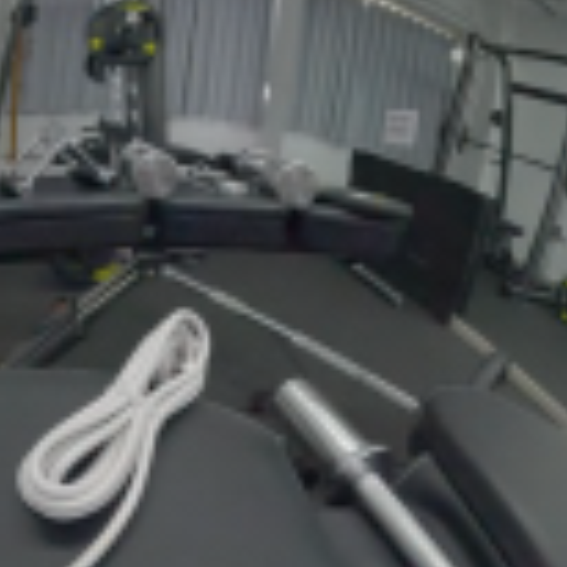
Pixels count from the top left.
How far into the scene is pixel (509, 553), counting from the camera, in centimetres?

About 30.1 centimetres.

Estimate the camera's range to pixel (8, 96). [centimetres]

Its depth is about 344.1 centimetres.

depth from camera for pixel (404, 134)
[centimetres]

About 270.1 centimetres.

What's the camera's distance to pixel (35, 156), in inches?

Around 28.6 inches.

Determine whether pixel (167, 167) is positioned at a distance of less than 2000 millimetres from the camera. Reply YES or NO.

YES

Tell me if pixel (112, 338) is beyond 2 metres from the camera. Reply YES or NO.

NO

